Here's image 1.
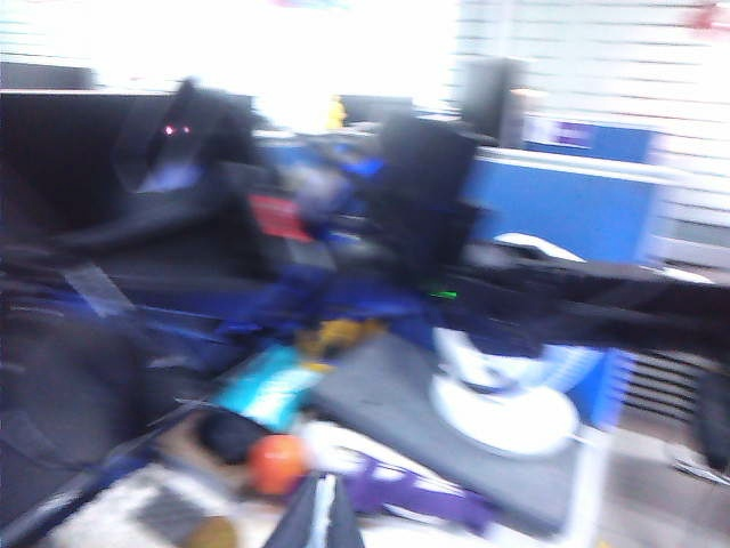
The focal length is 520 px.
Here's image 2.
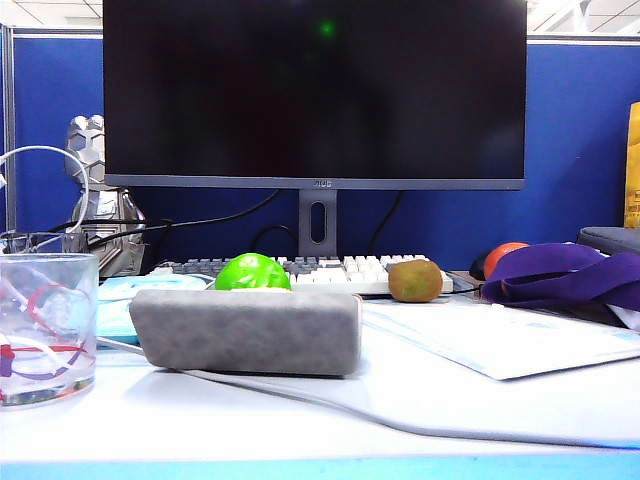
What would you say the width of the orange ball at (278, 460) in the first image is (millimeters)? 82 mm.
